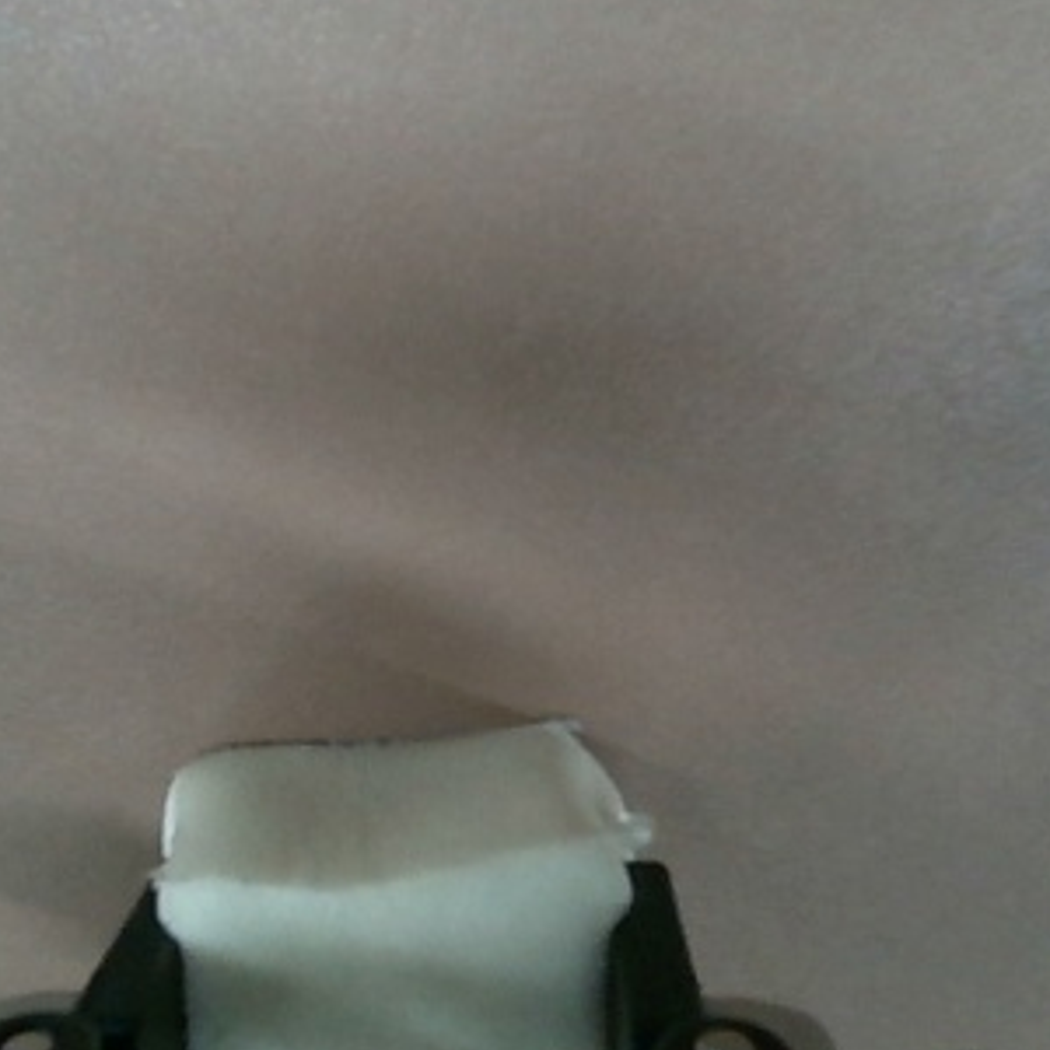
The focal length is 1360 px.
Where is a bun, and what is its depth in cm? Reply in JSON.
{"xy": [400, 988], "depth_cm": 13.6}
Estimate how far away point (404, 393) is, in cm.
15.1
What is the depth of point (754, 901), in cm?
17.0
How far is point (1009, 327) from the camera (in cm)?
15.1
